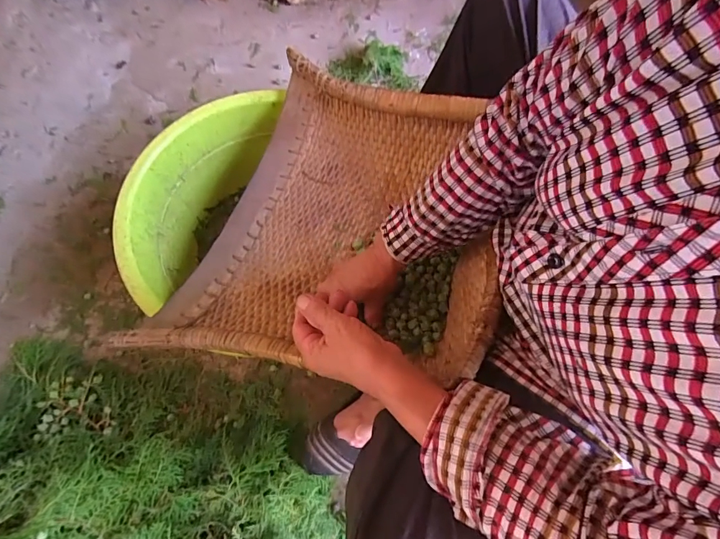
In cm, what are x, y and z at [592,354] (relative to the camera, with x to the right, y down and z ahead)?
(15.5, 5.7, 26.1)

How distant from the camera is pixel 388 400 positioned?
32.4 centimetres

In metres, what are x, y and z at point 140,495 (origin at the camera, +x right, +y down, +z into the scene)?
(-0.316, 0.325, 0.565)

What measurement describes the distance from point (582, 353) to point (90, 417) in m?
0.724

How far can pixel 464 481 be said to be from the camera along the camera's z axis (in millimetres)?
284

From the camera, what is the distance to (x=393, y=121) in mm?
590

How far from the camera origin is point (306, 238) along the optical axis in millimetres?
601

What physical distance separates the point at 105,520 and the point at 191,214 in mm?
500

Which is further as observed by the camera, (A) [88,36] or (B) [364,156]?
(A) [88,36]

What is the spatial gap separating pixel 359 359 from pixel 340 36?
96.6 centimetres

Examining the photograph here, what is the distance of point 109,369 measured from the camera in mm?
694

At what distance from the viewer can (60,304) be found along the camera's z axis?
76.2 cm

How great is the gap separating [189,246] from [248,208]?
0.611ft

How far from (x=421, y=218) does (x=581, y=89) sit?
18.2cm

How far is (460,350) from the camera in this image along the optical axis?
0.464 meters

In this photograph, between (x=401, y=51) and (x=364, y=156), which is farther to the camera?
(x=401, y=51)

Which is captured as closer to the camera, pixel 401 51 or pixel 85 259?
pixel 85 259

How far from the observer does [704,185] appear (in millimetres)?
186

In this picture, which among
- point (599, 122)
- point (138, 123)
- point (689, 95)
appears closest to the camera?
point (689, 95)

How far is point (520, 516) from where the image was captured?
26.7 centimetres

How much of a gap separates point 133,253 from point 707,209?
2.101 ft

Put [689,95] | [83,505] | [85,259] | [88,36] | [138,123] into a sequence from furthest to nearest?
[88,36] → [138,123] → [85,259] → [83,505] → [689,95]

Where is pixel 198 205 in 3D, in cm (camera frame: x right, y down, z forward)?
(-31.2, -12.4, 75.7)
